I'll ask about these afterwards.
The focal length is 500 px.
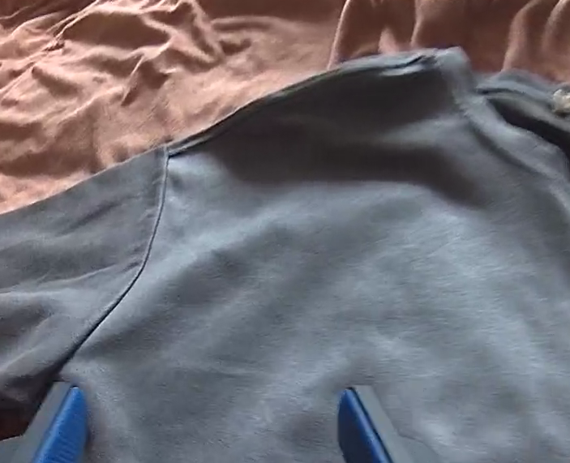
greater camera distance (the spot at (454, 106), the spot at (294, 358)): The spot at (454, 106)
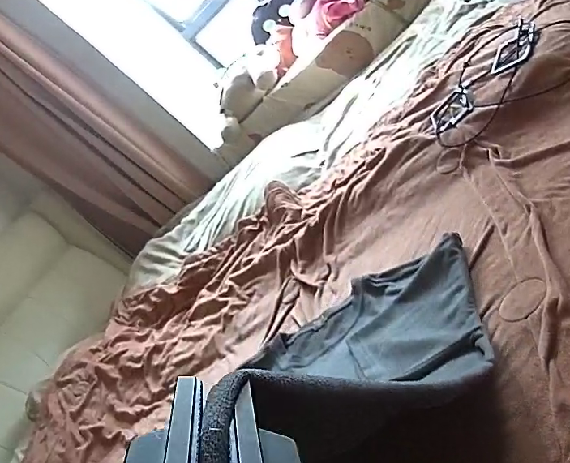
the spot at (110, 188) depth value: 207 centimeters
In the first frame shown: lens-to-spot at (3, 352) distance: 27 centimeters
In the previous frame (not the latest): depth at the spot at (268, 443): 22 centimeters
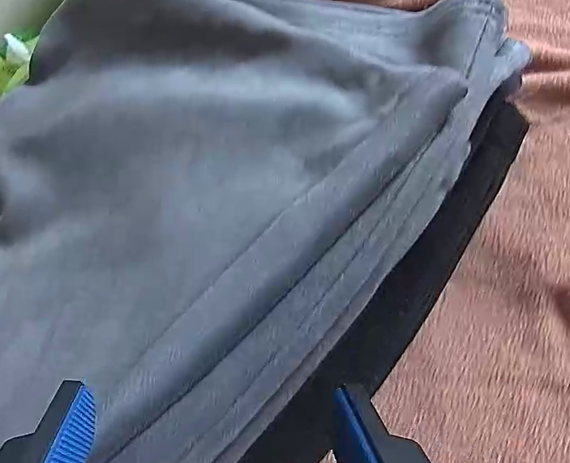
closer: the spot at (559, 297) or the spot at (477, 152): The spot at (559, 297)
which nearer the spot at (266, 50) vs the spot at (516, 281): The spot at (516, 281)
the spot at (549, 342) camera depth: 14 centimeters
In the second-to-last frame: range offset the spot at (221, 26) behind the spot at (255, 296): 157 centimeters
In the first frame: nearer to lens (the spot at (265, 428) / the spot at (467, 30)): The spot at (265, 428)
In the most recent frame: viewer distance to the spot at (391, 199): 14 centimeters
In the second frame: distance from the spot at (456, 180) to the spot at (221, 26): 223 centimeters
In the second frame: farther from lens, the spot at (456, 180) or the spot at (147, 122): The spot at (147, 122)
